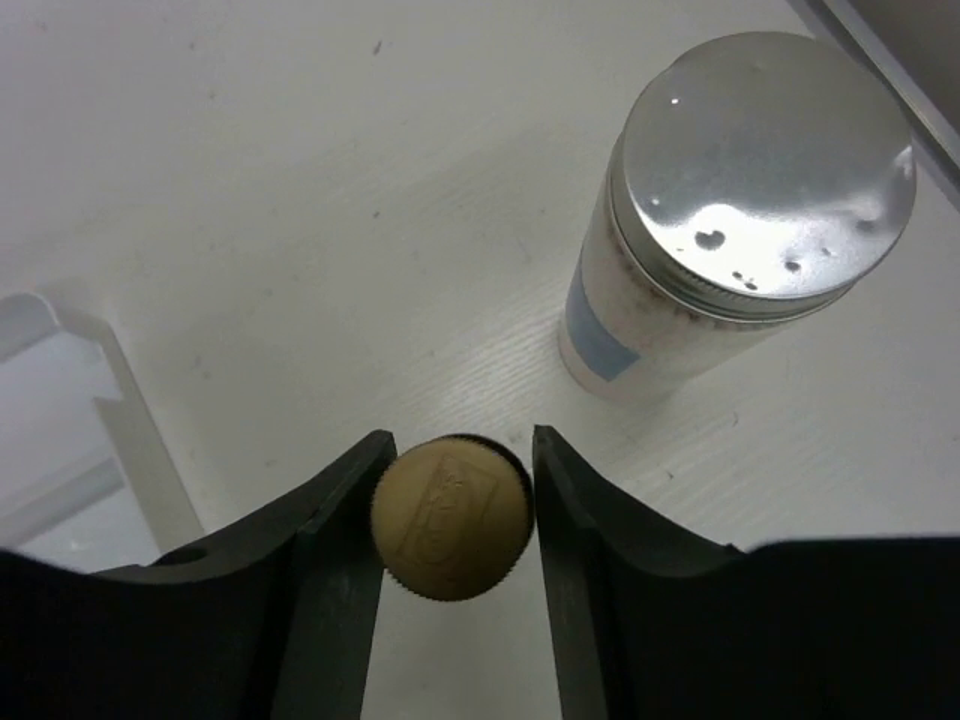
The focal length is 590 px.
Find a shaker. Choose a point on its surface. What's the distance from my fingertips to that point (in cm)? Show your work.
Where the fingertips would meet: at (462, 441), depth ≈ 14.9 cm
Shaker: at (758, 188), depth ≈ 11.4 cm
Forward = object depth - fingertip depth = 11.4 - 14.9 = -3.5 cm
Right of the fingertips ≈ 5.9 cm
Down from the fingertips ≈ -5.4 cm
Total distance = √(forward² + right² + down²) = √((-3.5)² + 5.9² + (-5.4)²) = 8.7 cm
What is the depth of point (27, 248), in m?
0.280
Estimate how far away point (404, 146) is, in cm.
28.5
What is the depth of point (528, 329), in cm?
26.5
